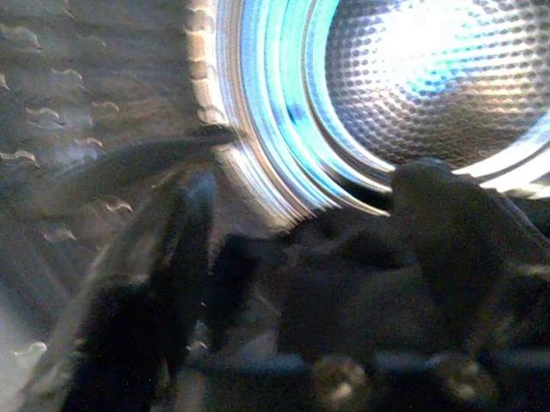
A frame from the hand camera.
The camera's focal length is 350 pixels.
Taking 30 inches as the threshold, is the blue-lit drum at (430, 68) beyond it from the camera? No
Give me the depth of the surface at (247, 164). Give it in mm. Around 539 millimetres
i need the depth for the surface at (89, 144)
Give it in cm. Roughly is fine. Around 37 centimetres
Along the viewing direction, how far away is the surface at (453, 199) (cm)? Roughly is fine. Around 7 centimetres
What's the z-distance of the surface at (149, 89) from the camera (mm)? Around 440 millimetres
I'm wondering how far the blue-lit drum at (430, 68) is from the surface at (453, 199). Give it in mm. Around 455 millimetres
